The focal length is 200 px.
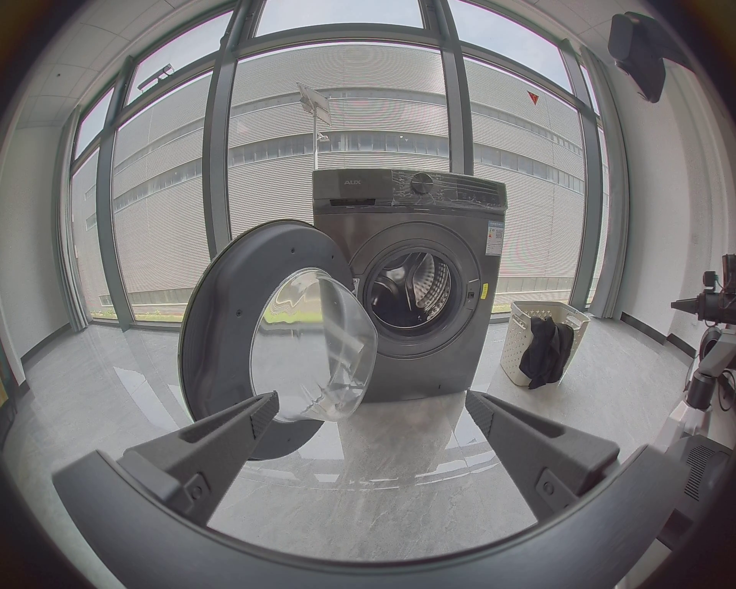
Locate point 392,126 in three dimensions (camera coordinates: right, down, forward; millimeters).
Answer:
(144, -974, 941)

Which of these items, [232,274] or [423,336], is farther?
[423,336]

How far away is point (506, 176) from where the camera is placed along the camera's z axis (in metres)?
1.05

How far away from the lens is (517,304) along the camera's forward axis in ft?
2.80

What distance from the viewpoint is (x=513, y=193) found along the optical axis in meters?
1.09

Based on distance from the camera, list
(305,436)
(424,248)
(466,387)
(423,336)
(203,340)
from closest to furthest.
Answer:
(203,340) → (305,436) → (424,248) → (423,336) → (466,387)

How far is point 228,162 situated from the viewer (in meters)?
0.95

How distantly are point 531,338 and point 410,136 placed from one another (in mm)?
1217

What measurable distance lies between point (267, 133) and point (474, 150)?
4.201 ft

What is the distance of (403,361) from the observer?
2.222 feet

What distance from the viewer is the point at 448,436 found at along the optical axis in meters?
0.59

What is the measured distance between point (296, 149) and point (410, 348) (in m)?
1.22

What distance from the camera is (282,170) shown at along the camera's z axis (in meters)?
1.01

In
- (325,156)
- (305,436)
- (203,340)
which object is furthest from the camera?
(325,156)

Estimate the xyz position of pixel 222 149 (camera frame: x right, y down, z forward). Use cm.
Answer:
(-88.8, -88.8, 88.1)

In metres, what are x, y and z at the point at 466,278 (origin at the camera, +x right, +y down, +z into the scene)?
(0.314, -0.049, 0.595)

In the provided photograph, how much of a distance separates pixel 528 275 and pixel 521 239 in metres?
0.32

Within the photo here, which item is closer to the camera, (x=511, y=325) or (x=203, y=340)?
(x=203, y=340)

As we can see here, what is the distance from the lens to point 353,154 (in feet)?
3.26

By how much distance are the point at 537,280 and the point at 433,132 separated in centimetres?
139.1

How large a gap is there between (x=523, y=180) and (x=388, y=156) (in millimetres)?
974

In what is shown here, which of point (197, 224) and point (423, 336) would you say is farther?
point (197, 224)

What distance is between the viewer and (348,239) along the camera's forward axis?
1.740 ft
